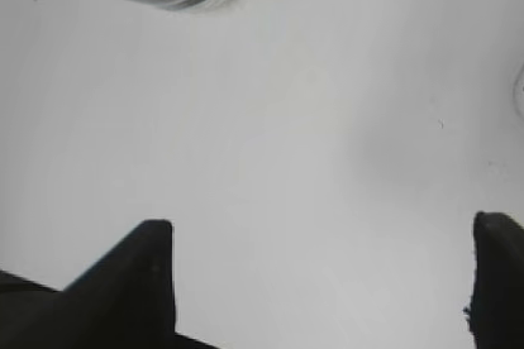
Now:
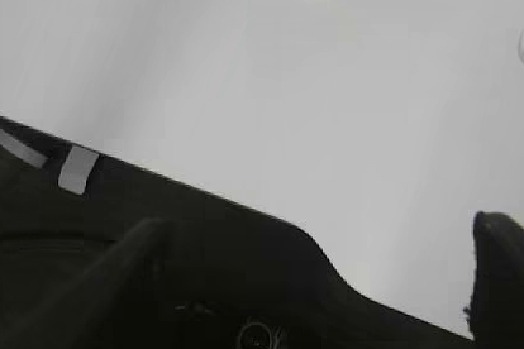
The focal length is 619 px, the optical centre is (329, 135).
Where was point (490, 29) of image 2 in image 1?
[471, 63]
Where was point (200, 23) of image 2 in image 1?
[55, 69]
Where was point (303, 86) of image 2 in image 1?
[212, 161]
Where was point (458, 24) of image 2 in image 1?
[423, 56]
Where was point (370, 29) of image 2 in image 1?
[294, 69]
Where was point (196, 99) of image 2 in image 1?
[74, 184]
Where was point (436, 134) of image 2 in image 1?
[400, 228]
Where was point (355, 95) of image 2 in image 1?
[284, 173]
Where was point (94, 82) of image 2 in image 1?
out of view
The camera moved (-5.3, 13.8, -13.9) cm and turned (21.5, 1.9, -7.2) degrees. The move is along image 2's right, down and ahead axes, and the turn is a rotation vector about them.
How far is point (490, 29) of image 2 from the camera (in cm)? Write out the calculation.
Same point in image 1: (471, 63)
Lens distortion: small
Without the rotation = (471, 63) rotated by (-21.5, -1.9, 7.2) degrees = (447, 316)
Shift in y = 316 - 29 = 287 px
Pixels from centre = 316 - 135 = 181 px
Depth = (focal length * move down - pixels from centre * move ahead) / shift = (619 * 13.8 - 181 * (-13.9)) / 287 = (8542.2 - (-2515.9)) / 287 = 11058.1 / 287 = 38.5 cm
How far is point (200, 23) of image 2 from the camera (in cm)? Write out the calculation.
Same point in image 1: (55, 69)
Lens distortion: small
Without the rotation = (55, 69) rotated by (-21.5, -1.9, 7.2) degrees = (20, 268)
Shift in y = 268 - 23 = 245 px
Pixels from centre = 268 - 135 = 133 px
Depth = (focal length * move down - pixels from centre * move ahead) / shift = (619 * 13.8 - 133 * (-13.9)) / 245 = (8542.2 - (-1848.7)) / 245 = 10390.9 / 245 = 42.4 cm
